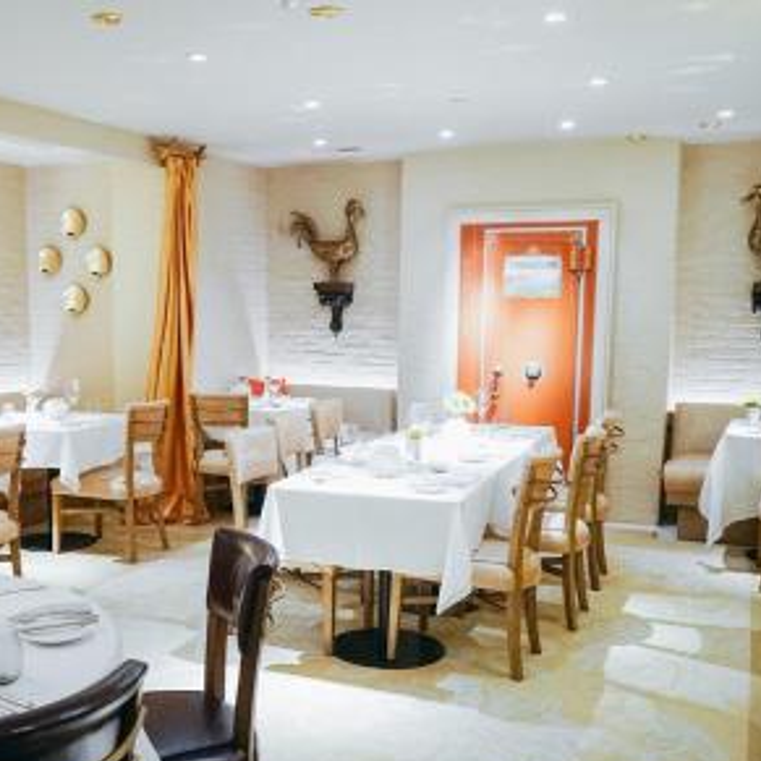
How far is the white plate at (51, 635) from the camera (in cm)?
235.5
